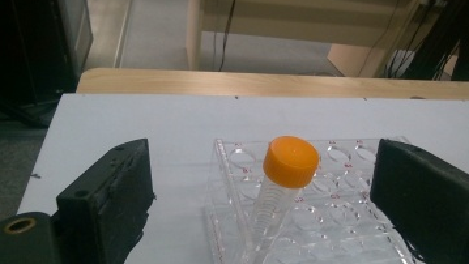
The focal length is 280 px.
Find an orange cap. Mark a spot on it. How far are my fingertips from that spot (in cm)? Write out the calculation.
Where the fingertips would meet: at (257, 155), depth ~ 11.2 cm
Orange cap: at (290, 162), depth ~ 10.9 cm
Ahead = object depth - fingertip depth = 10.9 - 11.2 = -0.3 cm
Right of the fingertips ~ 1.3 cm
Down from the fingertips ~ 0.3 cm
Straight-line distance = sqrt(ahead**2 + right**2 + down**2) = sqrt((-0.3)**2 + 1.3**2 + 0.3**2) = 1.4 cm
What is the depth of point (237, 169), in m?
0.17
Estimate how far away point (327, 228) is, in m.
0.15
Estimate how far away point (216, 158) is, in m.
0.19
